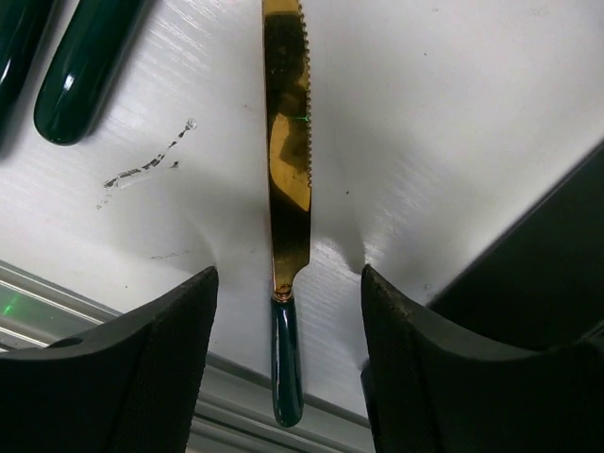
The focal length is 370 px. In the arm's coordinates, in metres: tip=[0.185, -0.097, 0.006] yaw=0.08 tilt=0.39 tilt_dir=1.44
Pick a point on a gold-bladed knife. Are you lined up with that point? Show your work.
Gold-bladed knife: pixel (286, 44)
Where the gripper would land: (286, 271)
Error right in the image ≈ 0.002 m
Error up in the image ≈ 0.082 m
Image right, in the arm's axes = (cos(yaw), sin(yaw)) = (cos(0.08), sin(0.08)) = (0.997, 0.080)
Image up, in the arm's axes = (-sin(yaw), cos(yaw)) = (-0.080, 0.997)
Move = error right * image right + error up * image up = 0.002 * (0.997, 0.080) + 0.082 * (-0.080, 0.997) = (-0.005, 0.082) m
Target = tip + move = (0.185, -0.097) + (-0.005, 0.082) = (0.180, -0.015) m
Distance to move = sqrt((-0.005)^2 + 0.082^2) = 0.082 m
Lined up (within 0.02 m)? 0.082 >= 0.02, so no
